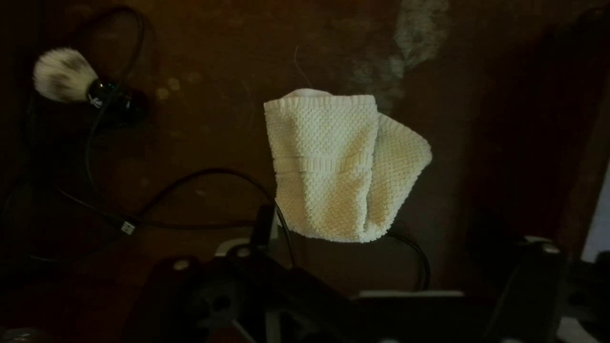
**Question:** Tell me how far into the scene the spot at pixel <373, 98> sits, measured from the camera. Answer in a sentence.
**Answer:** Seen from the camera, the spot at pixel <373, 98> lies at a depth of 34.0 cm.

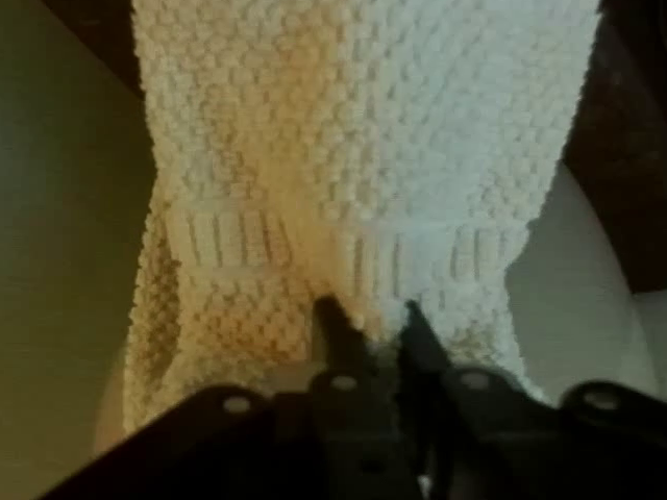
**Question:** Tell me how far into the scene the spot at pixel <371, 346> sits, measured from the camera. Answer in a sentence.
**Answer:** Seen from the camera, the spot at pixel <371, 346> lies at a depth of 15.5 cm.

